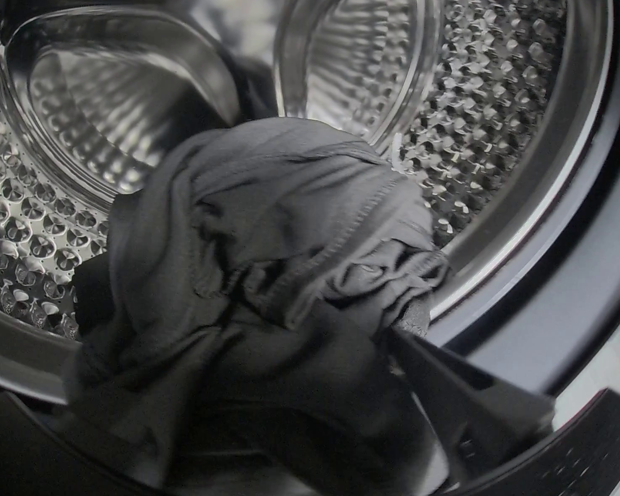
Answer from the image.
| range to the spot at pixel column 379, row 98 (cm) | 26.4 |
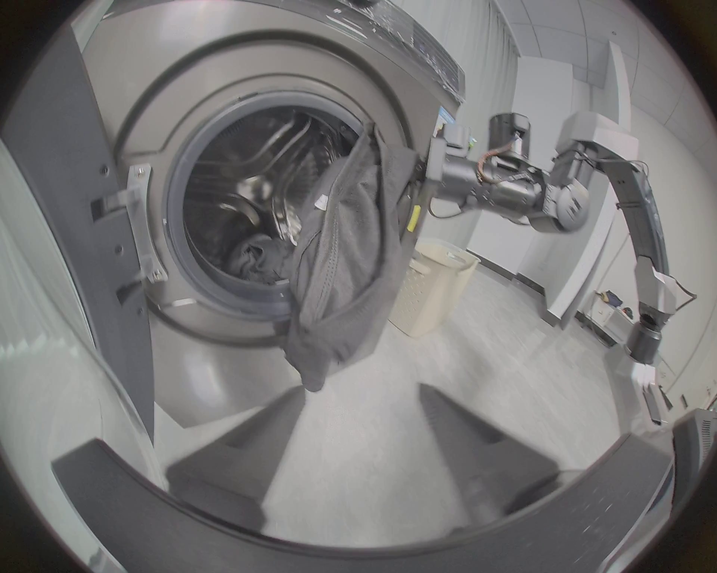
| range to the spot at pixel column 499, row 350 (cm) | 81.4 |
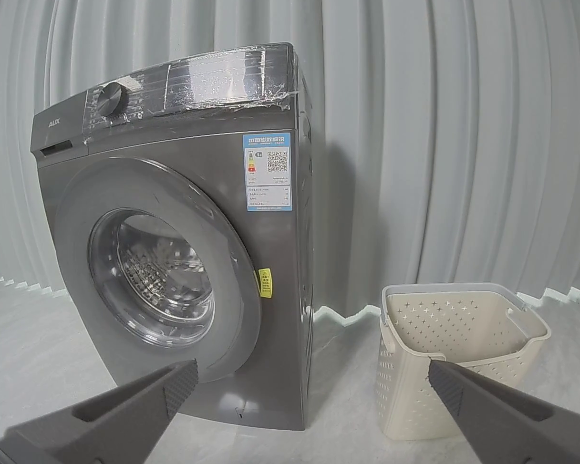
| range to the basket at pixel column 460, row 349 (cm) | 61.5 |
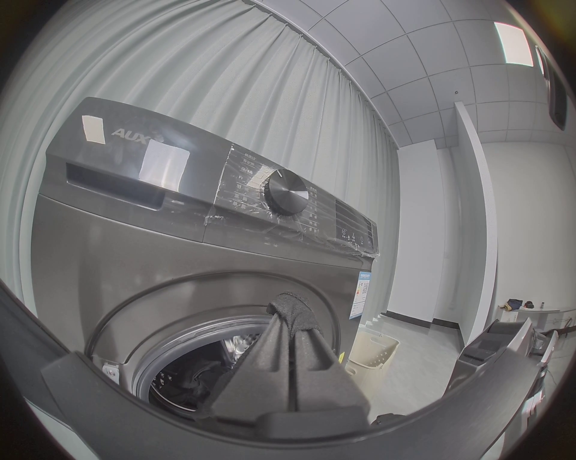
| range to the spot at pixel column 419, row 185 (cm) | 199.4 |
